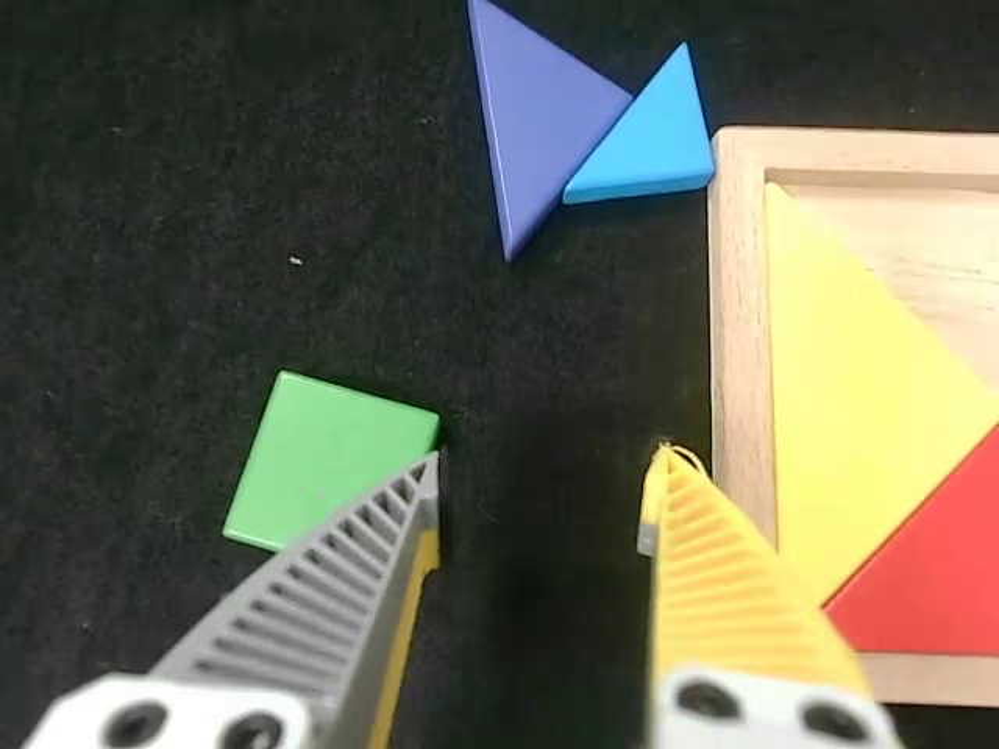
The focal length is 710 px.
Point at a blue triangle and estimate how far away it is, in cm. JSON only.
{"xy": [648, 133], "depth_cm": 16.3}
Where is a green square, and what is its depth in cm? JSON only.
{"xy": [331, 459], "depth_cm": 14.5}
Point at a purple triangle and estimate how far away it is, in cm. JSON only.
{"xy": [539, 117], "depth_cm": 16.2}
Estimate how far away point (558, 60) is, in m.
0.165
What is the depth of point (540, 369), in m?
0.158
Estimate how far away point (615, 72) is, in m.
0.174
